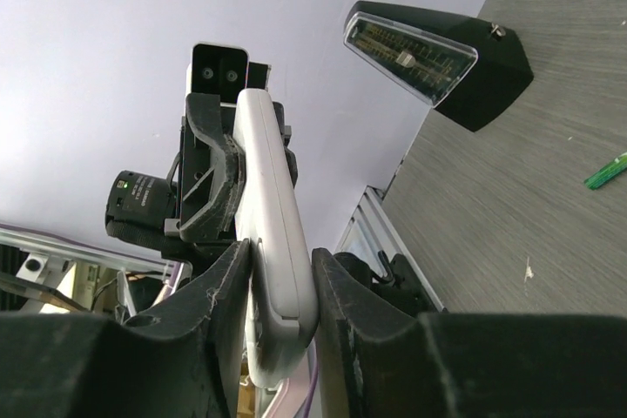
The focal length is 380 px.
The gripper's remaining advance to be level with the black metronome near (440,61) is 30.4 cm.
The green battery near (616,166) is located 29.2 cm from the end effector's fingertips.
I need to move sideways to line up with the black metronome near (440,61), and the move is 16.8 cm right.
